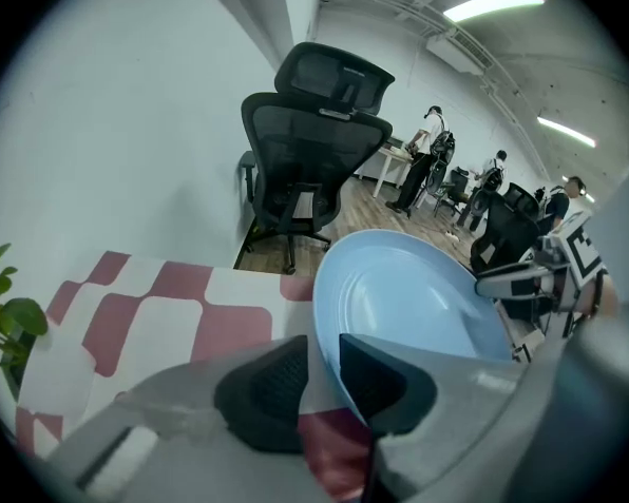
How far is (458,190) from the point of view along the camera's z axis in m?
2.204

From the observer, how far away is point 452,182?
2.257 m

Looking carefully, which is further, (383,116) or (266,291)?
(383,116)

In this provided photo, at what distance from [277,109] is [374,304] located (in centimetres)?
52.1

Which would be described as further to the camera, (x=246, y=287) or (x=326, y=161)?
(x=326, y=161)

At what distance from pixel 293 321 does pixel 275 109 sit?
517 millimetres

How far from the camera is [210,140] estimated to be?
18.31 inches

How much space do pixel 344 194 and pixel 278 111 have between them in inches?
74.07

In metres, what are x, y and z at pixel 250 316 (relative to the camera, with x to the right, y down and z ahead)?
(-0.055, 0.056, 0.126)

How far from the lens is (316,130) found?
0.426 m

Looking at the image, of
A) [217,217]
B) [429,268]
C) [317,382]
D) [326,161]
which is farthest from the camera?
[217,217]

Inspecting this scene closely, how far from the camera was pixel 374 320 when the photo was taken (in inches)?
5.84

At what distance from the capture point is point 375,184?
9.314 ft

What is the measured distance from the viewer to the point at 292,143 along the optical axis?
1.576ft

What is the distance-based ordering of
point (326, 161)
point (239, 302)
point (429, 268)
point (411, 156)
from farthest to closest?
point (411, 156) > point (326, 161) > point (429, 268) > point (239, 302)

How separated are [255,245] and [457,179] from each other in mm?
3453

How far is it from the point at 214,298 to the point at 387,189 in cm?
329.5

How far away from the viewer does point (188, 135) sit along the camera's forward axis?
1.120 feet

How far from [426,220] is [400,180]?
107.9 cm

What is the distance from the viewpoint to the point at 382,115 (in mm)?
2069

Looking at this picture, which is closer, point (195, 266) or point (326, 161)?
point (195, 266)

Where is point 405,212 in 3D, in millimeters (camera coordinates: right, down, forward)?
(1371, -591, 2168)

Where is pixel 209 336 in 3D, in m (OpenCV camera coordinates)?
(-0.084, 0.068, 0.105)
